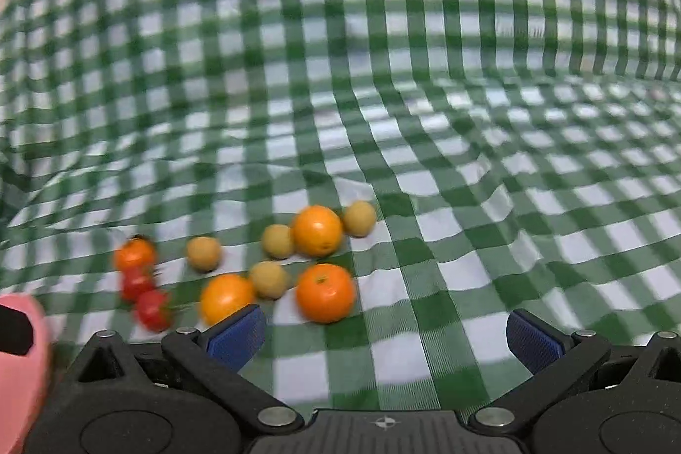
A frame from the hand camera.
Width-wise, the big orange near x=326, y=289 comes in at 3.7cm.
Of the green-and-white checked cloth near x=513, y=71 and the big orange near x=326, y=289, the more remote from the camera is the green-and-white checked cloth.
